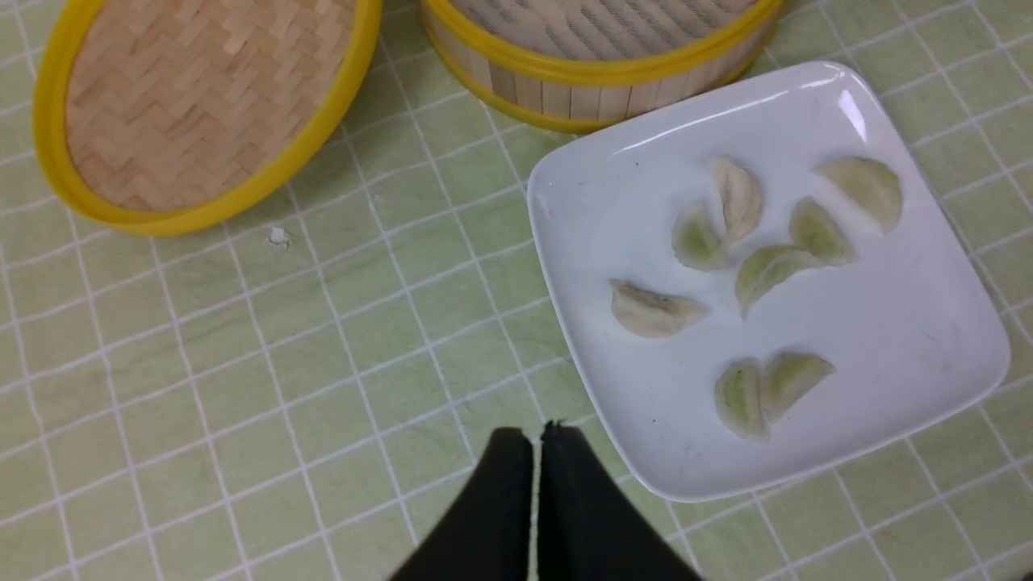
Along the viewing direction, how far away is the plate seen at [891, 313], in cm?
43.6 centimeters
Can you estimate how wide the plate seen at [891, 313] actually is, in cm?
23.8 centimeters
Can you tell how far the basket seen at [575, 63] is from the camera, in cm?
42.3 centimeters
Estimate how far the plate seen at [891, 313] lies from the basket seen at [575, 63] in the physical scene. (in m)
0.239 meters
